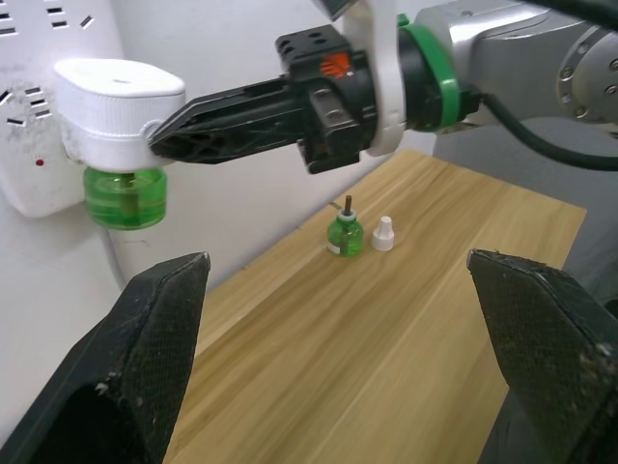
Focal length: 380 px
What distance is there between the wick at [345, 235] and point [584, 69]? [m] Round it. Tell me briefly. Roughly 0.32 m in a straight line.
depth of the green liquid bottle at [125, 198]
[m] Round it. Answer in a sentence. That's 0.20 m.
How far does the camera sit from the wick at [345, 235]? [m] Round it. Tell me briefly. Somewhere near 0.47 m.
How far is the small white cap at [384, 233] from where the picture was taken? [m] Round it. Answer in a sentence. The small white cap at [384, 233] sits about 0.48 m away.
